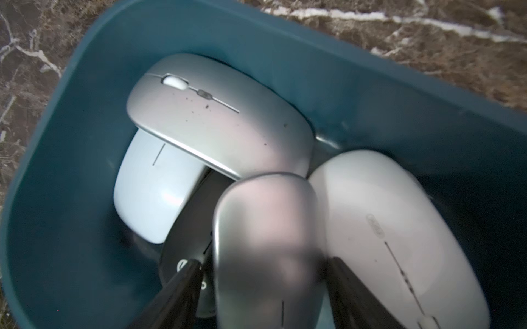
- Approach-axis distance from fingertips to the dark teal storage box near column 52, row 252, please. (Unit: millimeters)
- 8 mm.
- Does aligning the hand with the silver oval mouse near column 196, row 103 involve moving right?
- No.
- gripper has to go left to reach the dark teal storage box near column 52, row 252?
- Yes.
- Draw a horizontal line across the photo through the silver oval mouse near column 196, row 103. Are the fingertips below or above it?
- Below.
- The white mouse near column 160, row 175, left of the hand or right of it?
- Left.
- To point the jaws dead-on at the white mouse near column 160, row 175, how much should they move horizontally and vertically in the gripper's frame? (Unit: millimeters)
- Left 67 mm, up 28 mm.
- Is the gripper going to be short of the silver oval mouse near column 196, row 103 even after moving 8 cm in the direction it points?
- No.
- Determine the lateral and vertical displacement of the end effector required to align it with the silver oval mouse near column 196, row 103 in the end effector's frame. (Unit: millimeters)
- Left 35 mm, up 71 mm.
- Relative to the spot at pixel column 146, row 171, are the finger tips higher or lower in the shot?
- Lower.
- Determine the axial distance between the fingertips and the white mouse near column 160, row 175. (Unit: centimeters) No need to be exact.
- 4 cm.
